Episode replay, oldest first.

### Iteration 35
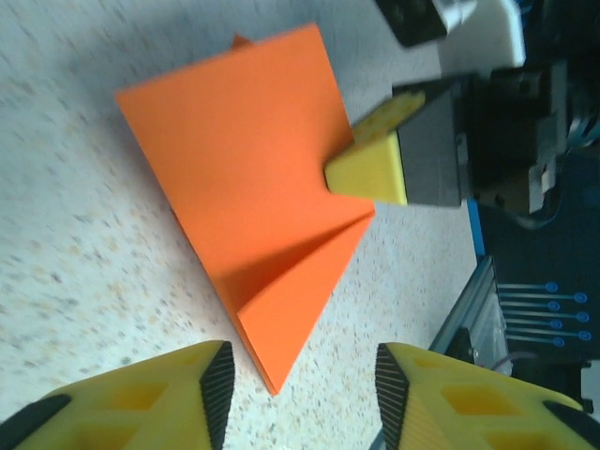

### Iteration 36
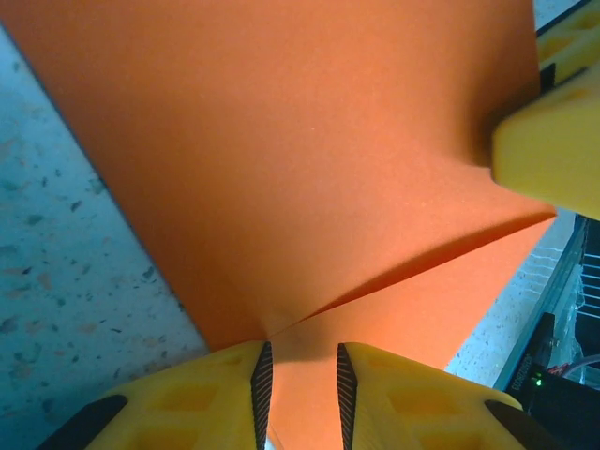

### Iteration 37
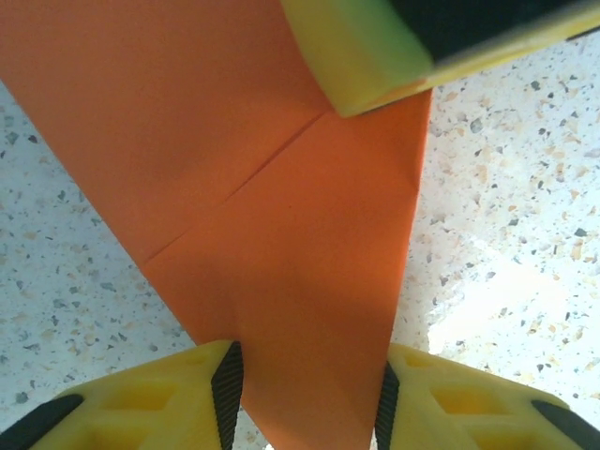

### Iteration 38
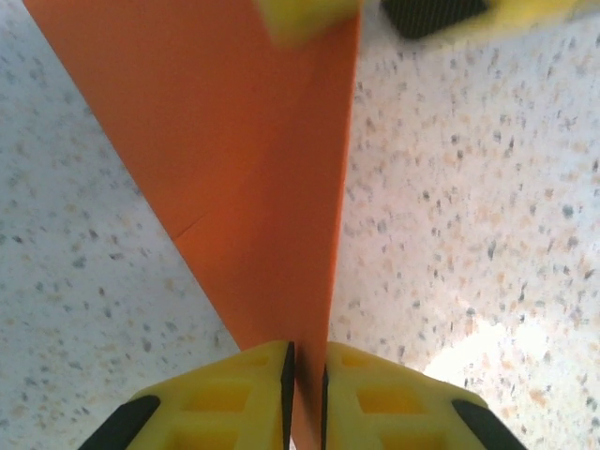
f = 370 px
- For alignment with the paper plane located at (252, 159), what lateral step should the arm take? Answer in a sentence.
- The horizontal offset in the image from the tool tip to the paper plane located at (252, 159) is 1.6 cm left.
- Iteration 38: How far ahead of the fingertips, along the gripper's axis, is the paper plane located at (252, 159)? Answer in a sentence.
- Ignoring sideways offset, the paper plane located at (252, 159) is ahead of the fingertips along the gripper's axis by 3.6 cm.
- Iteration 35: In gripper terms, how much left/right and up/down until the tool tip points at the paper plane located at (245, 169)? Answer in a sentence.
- The end effector points straight at the paper plane located at (245, 169) after shifting 2.8 cm left and 2.0 cm up.
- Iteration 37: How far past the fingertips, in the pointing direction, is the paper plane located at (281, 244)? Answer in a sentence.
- The along-axis distance from the fingertips to the paper plane located at (281, 244) works out to 1.5 cm.
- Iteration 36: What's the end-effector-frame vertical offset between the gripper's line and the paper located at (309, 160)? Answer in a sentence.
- Relative to where the jaws point in the wrist view, the paper located at (309, 160) is 5.0 cm up.
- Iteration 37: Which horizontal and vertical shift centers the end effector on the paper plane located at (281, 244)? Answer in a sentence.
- Depth aside, aligning with the paper plane located at (281, 244) needs a move of 0.6 cm left and 2.5 cm up.
